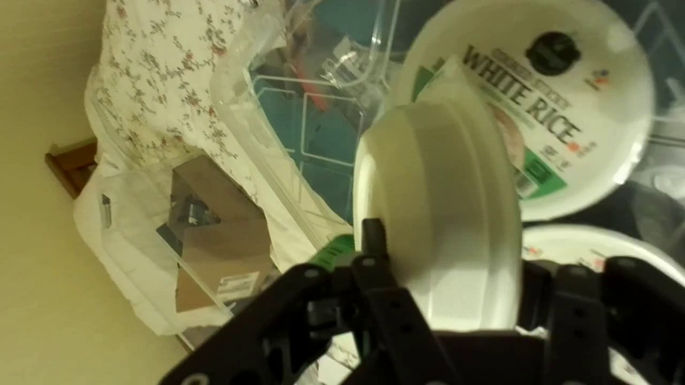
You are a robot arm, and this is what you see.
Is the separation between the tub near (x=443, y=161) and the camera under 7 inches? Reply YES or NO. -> YES
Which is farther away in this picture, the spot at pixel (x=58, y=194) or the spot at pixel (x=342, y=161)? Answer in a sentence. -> The spot at pixel (x=58, y=194) lies farther out.
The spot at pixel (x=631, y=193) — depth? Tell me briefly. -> Close to 9.3 inches.
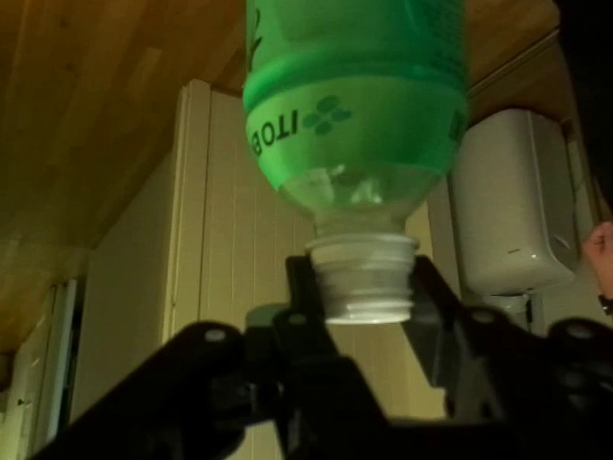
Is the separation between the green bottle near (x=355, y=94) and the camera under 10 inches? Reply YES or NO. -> YES
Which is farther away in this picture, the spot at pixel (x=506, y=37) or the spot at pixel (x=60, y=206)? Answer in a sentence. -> The spot at pixel (x=60, y=206) lies farther out.
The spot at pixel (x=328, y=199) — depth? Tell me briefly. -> Close to 5.9 inches.
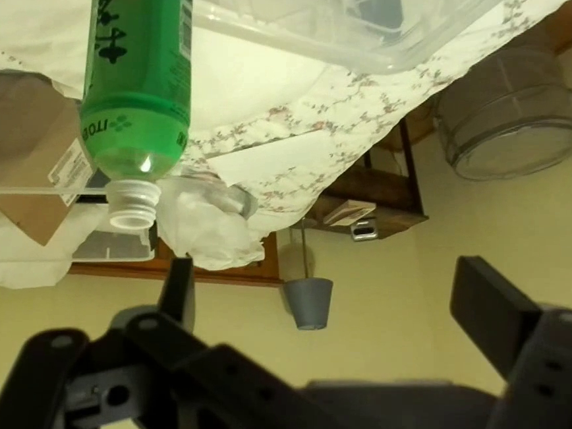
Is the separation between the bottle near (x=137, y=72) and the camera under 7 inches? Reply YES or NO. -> NO
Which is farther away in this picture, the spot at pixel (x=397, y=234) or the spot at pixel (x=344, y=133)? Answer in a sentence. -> The spot at pixel (x=397, y=234) lies farther out.
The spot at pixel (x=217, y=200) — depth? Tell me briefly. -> Close to 50.5 inches.
